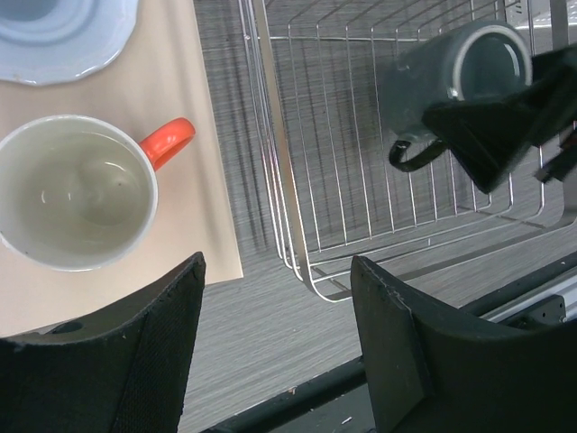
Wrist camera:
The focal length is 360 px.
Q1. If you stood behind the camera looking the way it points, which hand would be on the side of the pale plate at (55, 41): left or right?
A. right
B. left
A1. B.

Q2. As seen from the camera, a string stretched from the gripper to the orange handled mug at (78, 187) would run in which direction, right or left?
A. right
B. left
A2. B.

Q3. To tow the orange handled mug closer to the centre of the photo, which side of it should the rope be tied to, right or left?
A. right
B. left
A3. A.

